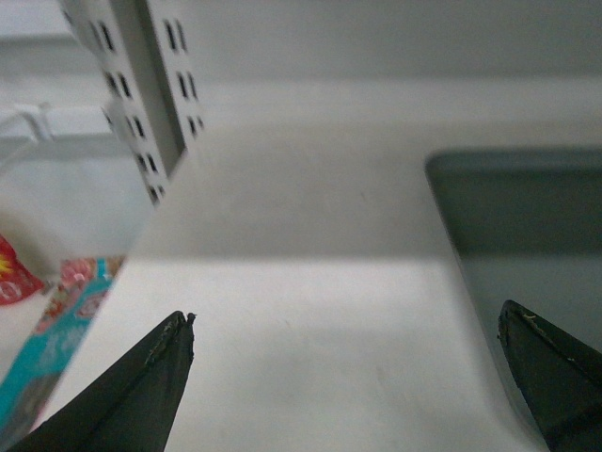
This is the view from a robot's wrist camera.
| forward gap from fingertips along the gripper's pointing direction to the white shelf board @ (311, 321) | 97 mm |
